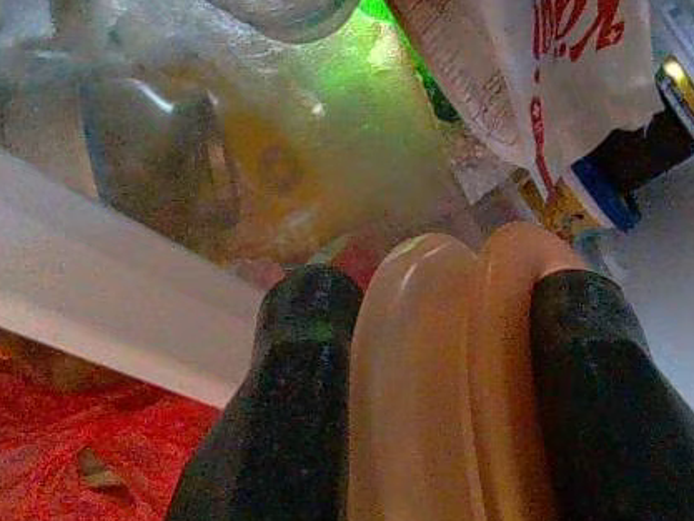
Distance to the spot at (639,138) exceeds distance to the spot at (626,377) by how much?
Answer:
Measured from the camera, the spot at (639,138) sits behind the spot at (626,377) by 35.4 cm.
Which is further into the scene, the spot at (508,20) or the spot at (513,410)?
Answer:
Comparing the spot at (508,20) with the spot at (513,410), the object at greater depth is the spot at (508,20).
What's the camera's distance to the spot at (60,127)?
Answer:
Along the camera's viewing axis, the spot at (60,127) is 26.0 cm out.
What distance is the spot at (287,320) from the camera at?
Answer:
The z-distance from the camera to the spot at (287,320) is 8.3 cm.
